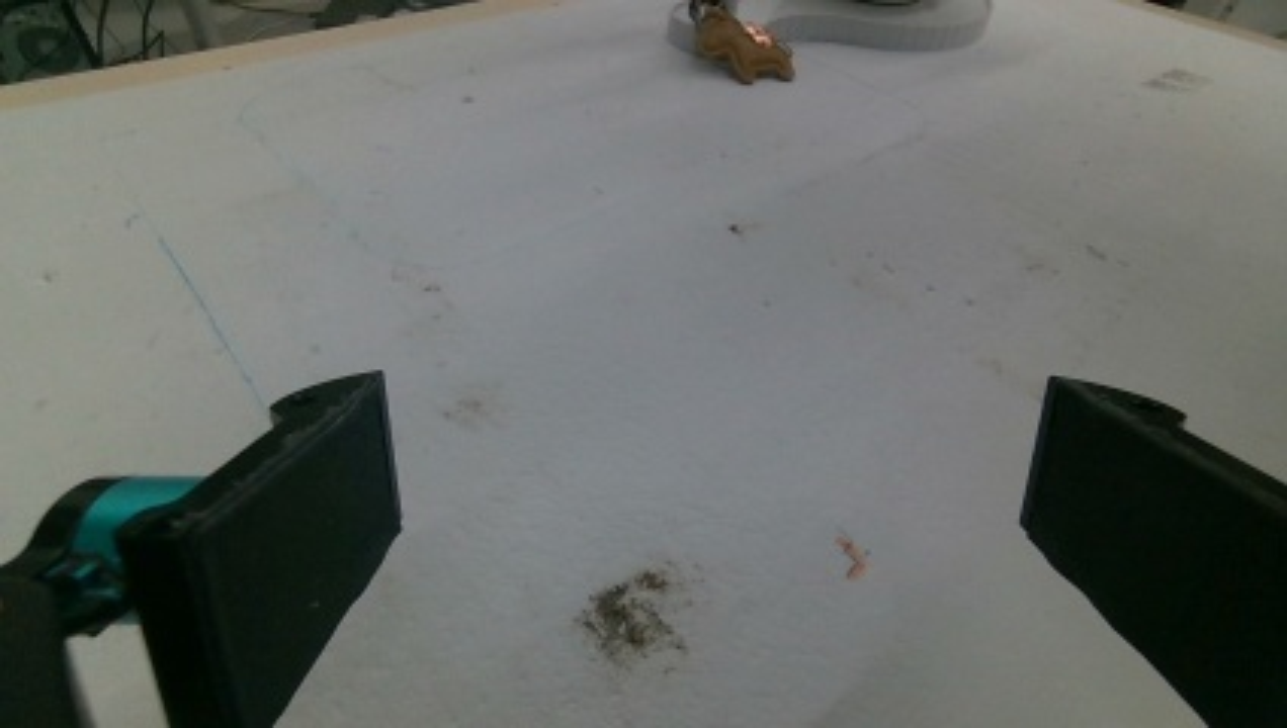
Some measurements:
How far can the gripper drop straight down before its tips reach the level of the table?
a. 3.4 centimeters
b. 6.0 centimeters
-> b
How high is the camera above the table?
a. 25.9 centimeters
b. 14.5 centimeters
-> b
